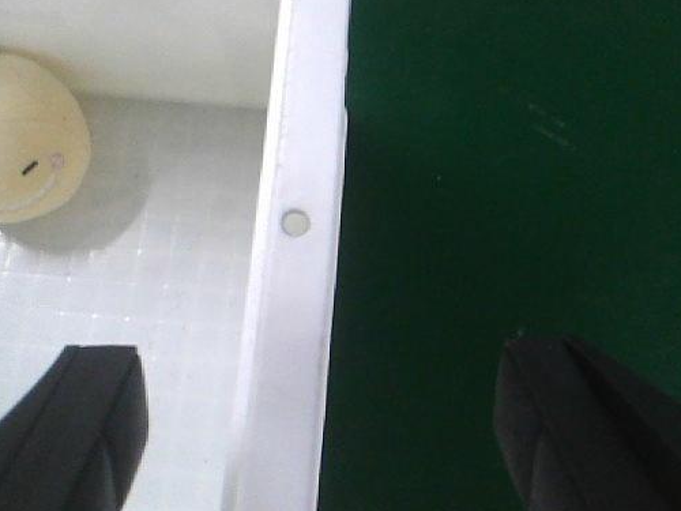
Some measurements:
In the actual world, the yellow-orange plush toy at (8, 149) is how far from the point at (413, 412)? In cm, please. 23.1 cm.
Now determine: the point at (413, 412) or the point at (100, 27), which is farther from the camera? The point at (413, 412).
From the point at (234, 165), how far is the point at (100, 27)? In cm, please. 9.6 cm.
checking depth order, the point at (234, 165) or the yellow-orange plush toy at (8, 149) nearer the camera? The yellow-orange plush toy at (8, 149).
Give me the depth of the point at (510, 420). In cm, please. 11.1 cm.
Range to the point at (158, 331)? In cm, please. 34.0 cm.
